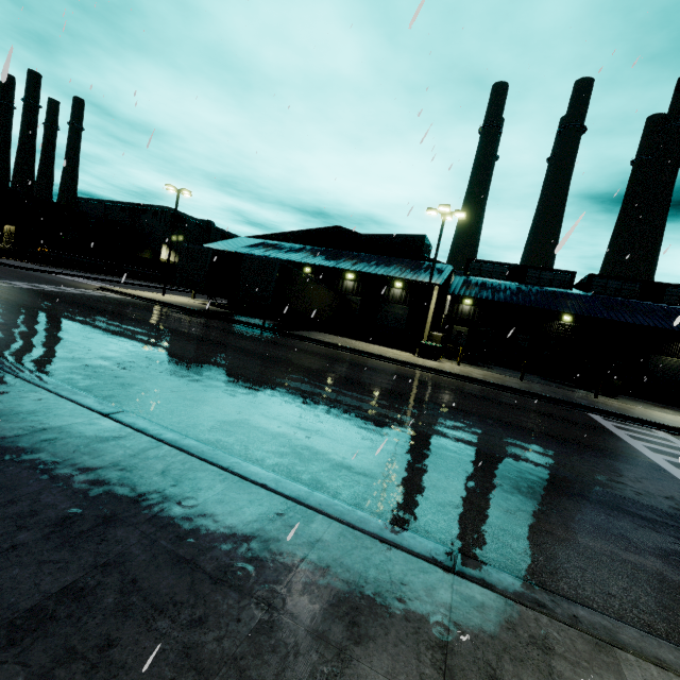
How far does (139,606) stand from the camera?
91.3 inches

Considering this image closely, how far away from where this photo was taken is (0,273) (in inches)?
994

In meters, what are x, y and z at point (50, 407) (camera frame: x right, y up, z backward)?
(-4.22, -0.98, -4.96)

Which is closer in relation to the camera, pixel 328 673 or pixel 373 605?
pixel 328 673

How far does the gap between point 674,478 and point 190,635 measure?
11226 millimetres

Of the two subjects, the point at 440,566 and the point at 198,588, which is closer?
the point at 198,588

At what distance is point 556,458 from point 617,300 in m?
31.5

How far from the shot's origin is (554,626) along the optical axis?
285 centimetres

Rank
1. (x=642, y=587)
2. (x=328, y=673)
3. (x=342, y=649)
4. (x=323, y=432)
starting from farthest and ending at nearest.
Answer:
(x=323, y=432) → (x=642, y=587) → (x=342, y=649) → (x=328, y=673)

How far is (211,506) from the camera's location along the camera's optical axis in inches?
138

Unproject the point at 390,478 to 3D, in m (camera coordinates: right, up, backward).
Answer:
(0.81, -2.22, -5.44)

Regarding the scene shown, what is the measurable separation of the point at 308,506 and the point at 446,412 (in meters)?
7.55

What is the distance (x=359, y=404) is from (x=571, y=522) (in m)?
5.26

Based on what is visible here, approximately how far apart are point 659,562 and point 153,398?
8.53 metres

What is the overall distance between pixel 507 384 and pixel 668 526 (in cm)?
1279

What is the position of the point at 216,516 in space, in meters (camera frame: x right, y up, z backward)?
(-1.22, -1.74, -3.35)

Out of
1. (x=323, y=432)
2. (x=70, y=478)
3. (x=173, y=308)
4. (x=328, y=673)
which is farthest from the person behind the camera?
(x=173, y=308)

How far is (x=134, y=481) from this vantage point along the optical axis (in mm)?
3641

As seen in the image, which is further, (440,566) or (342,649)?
(440,566)

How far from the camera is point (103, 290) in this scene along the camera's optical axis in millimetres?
27578

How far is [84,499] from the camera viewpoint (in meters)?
3.22

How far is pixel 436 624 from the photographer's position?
8.66 feet

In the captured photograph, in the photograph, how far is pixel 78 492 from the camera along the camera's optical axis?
10.8 feet
